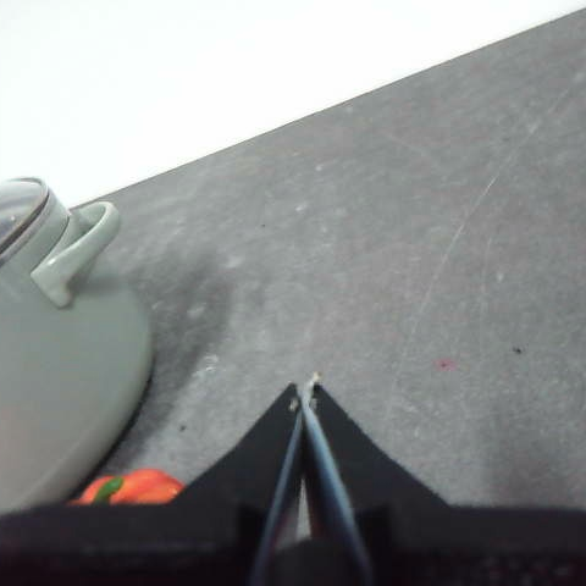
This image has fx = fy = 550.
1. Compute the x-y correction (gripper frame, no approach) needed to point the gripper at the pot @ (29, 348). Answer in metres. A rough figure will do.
0.14 metres to the left, 0.05 metres down
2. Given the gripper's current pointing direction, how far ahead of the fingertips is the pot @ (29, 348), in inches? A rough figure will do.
5 inches
